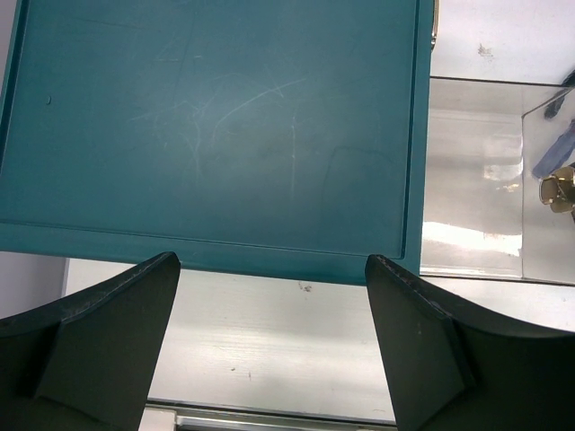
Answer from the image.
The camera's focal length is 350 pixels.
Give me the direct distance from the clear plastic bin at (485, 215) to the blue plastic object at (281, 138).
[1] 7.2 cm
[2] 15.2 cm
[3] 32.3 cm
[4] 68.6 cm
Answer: 3
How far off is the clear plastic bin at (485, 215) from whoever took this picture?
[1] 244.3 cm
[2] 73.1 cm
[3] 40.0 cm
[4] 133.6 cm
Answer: 3
